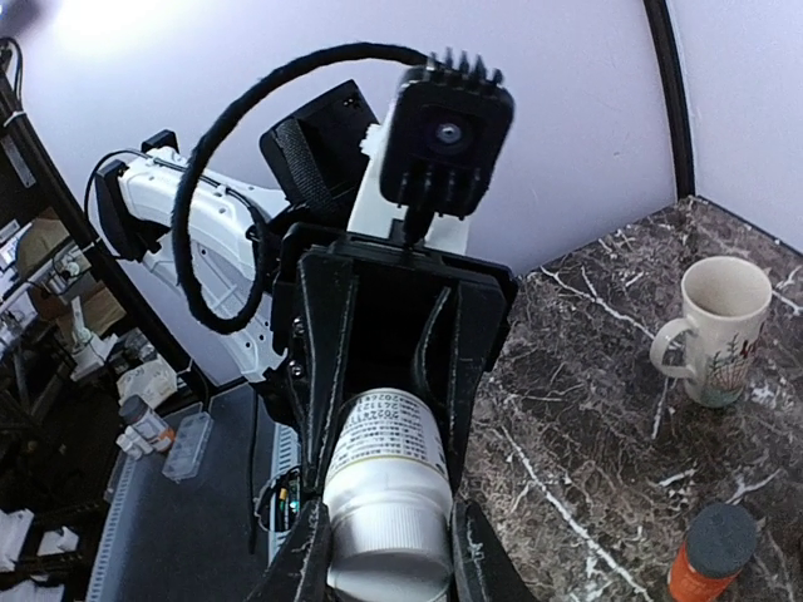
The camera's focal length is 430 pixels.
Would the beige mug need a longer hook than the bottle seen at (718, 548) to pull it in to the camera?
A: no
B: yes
B: yes
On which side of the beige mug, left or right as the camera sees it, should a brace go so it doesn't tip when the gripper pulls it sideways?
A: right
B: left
B: left
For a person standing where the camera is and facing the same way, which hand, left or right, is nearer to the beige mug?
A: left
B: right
B: right
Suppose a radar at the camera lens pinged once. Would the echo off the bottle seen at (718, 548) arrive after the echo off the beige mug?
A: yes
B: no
B: no
